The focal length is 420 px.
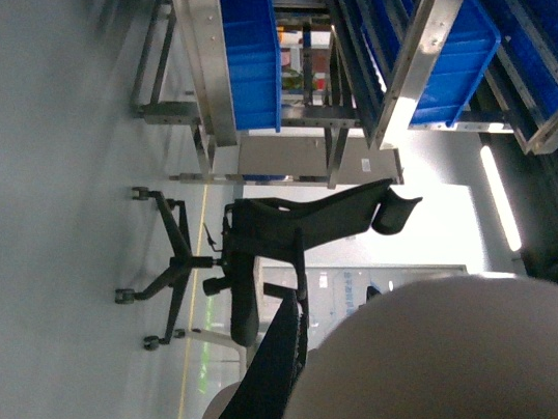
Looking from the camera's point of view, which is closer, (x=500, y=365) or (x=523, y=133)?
(x=500, y=365)

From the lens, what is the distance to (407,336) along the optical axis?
0.07 meters

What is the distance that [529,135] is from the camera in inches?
59.82

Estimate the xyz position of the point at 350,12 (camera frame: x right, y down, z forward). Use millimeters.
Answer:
(298, -831, 1733)

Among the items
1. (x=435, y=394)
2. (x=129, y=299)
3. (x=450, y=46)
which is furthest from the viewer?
(x=129, y=299)

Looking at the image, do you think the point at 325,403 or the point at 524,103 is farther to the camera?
the point at 524,103

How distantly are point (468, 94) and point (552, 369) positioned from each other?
4.645ft

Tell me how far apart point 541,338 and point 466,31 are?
1282 millimetres

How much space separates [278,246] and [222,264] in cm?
31.1

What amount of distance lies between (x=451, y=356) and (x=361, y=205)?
6.136 feet

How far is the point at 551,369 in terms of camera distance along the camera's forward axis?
6.0 centimetres

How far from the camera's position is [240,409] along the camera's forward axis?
3.38 inches

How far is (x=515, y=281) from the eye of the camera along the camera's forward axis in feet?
0.24

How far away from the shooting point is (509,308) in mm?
68

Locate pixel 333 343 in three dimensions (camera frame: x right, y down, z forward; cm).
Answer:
(1.0, 2.5, 7.6)

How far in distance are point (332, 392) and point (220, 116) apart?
135.7 cm

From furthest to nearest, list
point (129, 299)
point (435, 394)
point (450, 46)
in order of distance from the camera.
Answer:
point (129, 299) → point (450, 46) → point (435, 394)

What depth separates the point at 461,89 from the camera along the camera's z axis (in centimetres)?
129.7

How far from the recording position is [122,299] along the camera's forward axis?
4.896 ft

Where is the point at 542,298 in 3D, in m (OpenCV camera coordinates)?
(0.045, 0.015, 0.069)

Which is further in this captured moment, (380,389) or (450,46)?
(450,46)

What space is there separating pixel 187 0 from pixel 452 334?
1.08 m

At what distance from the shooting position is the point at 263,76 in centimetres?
124.8
